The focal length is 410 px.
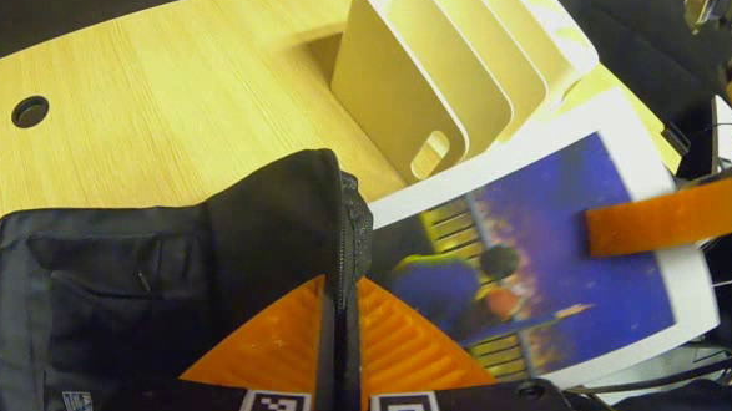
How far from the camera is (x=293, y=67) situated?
51.5cm

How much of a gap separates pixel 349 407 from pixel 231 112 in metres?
0.448

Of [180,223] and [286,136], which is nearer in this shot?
[180,223]

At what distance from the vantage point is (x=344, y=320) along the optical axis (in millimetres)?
121

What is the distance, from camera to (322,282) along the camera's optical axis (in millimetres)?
143

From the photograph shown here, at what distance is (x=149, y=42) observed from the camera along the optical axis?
1.512 feet

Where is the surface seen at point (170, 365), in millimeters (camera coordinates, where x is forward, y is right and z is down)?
(272, -149, 155)

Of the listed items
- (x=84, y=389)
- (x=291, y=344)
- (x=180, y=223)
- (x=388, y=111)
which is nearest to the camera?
(x=291, y=344)

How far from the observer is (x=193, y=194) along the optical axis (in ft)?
1.311

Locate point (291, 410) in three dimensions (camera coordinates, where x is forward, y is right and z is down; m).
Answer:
(0.072, -0.014, 0.049)

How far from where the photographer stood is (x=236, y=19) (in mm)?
524

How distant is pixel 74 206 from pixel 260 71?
31.4 cm

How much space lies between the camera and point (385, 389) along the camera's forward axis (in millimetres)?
88

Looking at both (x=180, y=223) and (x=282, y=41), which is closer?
(x=180, y=223)

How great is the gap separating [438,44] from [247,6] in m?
0.332

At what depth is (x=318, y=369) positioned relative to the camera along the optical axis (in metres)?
0.094

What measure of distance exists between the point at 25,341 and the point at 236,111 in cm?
38.1
